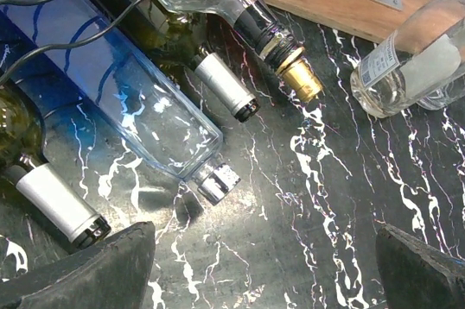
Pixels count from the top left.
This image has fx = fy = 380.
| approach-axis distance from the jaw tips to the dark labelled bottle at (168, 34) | 25 cm |
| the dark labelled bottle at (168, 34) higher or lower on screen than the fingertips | higher |
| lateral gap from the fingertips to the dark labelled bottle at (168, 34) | left 9 cm |
